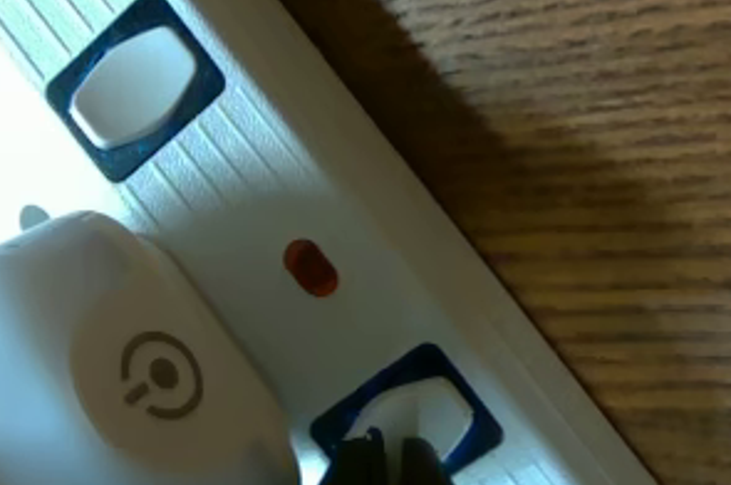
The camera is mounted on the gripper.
The breadth of the switch at (135, 85) is about 11 millimeters.
From where the picture was taken, the switch at (135, 85) is about 98 millimeters away.
